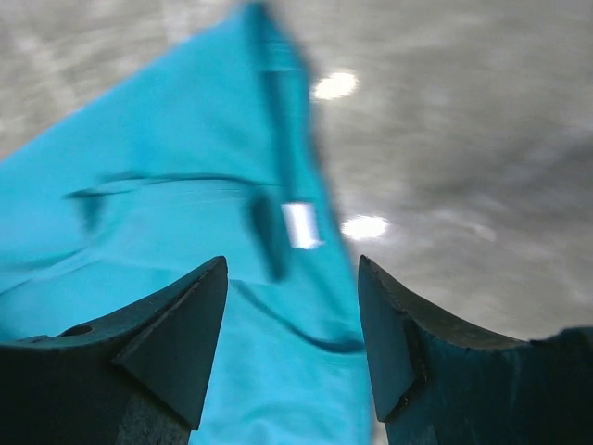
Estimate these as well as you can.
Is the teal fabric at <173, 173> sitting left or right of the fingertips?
left

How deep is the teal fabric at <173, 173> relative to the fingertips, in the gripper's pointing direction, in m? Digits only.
0.084

